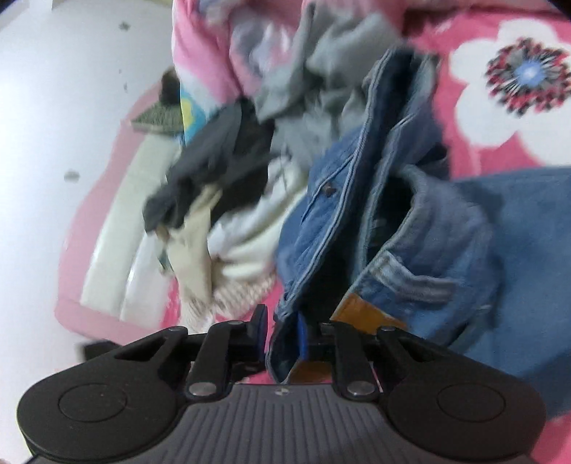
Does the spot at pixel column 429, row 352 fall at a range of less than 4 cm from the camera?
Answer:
No.
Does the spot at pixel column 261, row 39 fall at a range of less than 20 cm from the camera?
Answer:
No.
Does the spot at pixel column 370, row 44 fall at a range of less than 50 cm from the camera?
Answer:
Yes.
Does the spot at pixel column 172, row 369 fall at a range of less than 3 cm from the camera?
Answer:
No.
